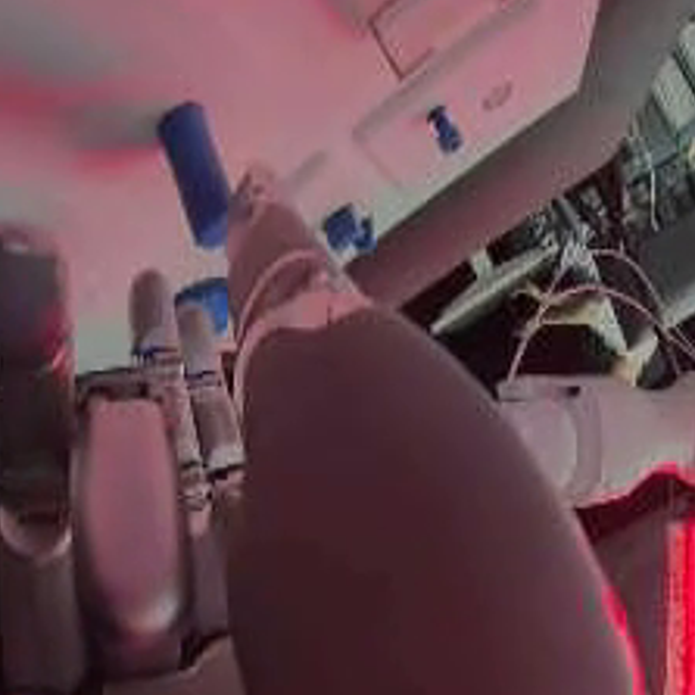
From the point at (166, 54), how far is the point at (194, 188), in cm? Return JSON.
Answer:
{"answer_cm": 3.5}
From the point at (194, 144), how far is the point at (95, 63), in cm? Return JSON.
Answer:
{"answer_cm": 3.6}
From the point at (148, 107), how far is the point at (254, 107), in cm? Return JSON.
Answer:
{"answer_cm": 4.4}
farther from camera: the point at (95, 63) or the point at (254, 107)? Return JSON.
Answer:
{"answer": "point at (254, 107)"}
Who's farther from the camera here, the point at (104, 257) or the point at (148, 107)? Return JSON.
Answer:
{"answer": "point at (104, 257)"}
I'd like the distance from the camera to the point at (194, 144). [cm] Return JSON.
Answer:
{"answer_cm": 11.8}
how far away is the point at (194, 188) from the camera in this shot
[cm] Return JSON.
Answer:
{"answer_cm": 11.5}
